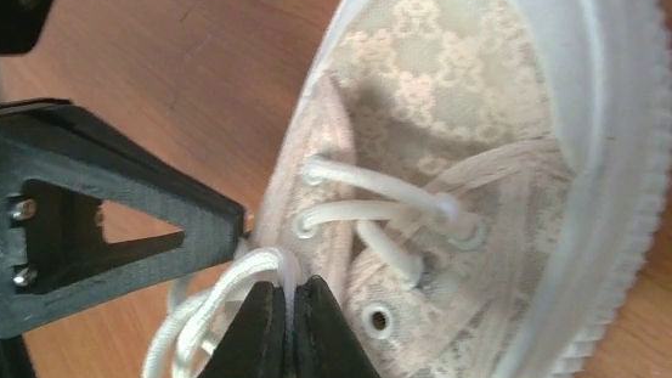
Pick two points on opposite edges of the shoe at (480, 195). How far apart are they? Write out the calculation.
Physical span ≈ 10.0 cm
Edge pixels: (302, 94), (632, 281)
Span in the image = √((632 - 302)² + (281 - 94)²) = 379 px
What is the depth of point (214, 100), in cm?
25.3
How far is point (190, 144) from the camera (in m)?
0.26
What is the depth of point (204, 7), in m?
0.27
